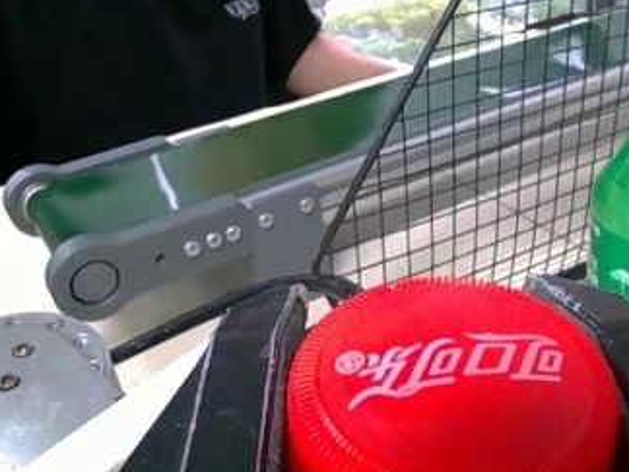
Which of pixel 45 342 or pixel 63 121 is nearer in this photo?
pixel 45 342

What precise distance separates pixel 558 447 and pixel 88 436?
0.095m

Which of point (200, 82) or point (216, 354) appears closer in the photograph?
point (216, 354)

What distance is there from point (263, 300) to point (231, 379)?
0.60 inches

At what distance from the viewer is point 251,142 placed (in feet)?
1.494

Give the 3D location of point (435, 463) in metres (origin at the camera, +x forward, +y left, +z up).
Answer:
(0.061, -0.010, -0.018)

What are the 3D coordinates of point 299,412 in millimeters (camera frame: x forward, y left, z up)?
(68, 1, -16)

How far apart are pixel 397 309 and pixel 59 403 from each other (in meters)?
0.152

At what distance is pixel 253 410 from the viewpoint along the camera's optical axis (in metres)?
0.068

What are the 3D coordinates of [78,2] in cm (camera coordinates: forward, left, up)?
(68.4, 20.4, 20.2)

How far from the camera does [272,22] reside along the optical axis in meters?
0.934

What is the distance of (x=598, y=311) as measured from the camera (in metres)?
0.078

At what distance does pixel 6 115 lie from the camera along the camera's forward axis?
2.290 feet

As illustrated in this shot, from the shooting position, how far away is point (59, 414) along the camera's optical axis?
20.0 centimetres

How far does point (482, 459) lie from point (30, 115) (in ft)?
2.326

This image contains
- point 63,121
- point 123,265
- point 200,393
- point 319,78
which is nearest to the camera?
point 200,393

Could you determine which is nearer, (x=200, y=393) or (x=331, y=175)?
(x=200, y=393)

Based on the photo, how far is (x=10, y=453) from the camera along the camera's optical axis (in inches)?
7.56

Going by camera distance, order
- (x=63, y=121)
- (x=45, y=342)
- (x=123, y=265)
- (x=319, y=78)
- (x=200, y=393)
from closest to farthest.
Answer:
(x=200, y=393) → (x=45, y=342) → (x=123, y=265) → (x=63, y=121) → (x=319, y=78)

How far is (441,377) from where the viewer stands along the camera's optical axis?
6.7 centimetres

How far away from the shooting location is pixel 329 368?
0.071 metres

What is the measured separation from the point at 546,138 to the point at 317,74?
21.54 inches

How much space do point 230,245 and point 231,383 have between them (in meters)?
0.303
